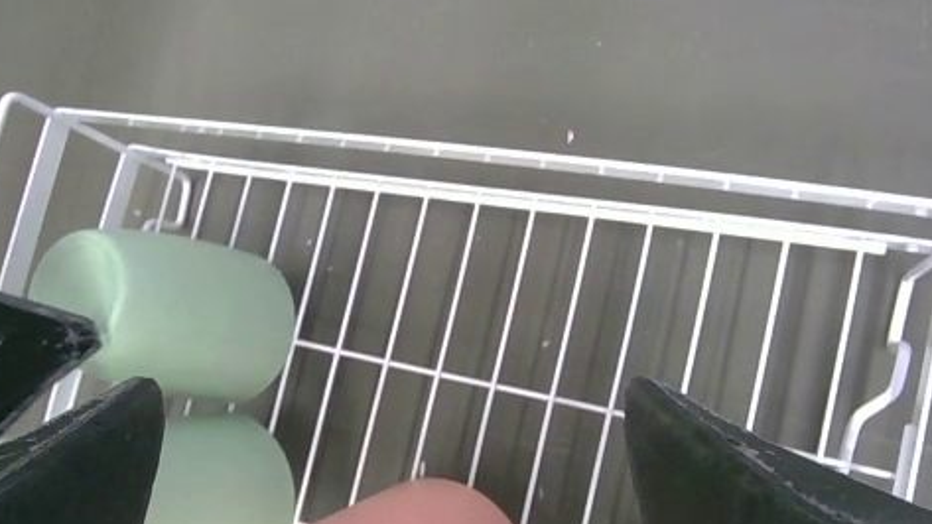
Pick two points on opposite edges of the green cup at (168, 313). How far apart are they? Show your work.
Actual size: about 12.0 cm
Edges: (30, 284), (290, 339)
Apparent size = sqrt((290 - 30)^2 + (339 - 284)^2) = 266 px
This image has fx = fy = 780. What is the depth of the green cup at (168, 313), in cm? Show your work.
Depth = focal length * actual size / apparent size = 780 * 12.0 / 266 = 35.2 cm
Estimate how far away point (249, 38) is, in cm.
48.6
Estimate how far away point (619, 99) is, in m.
0.39
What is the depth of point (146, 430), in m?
0.14
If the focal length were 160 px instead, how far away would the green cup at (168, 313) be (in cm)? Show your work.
Depth = focal length * actual size / apparent size = 160 * 12.0 / 266 = 7.2 cm
